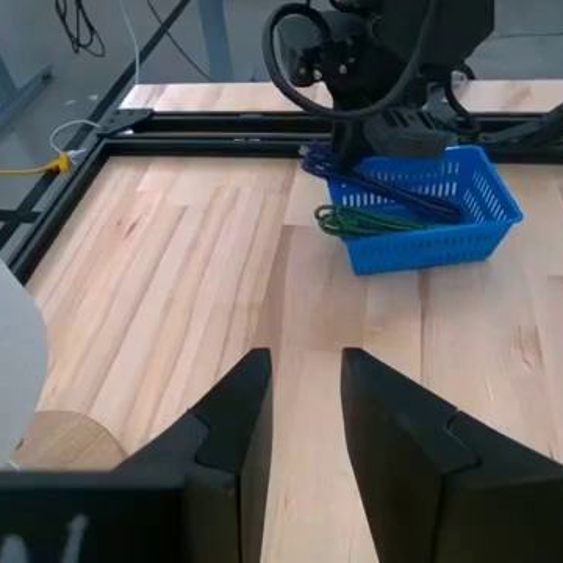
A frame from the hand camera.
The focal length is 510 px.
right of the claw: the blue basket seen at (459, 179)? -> yes
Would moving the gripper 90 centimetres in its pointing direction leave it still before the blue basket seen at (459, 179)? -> no
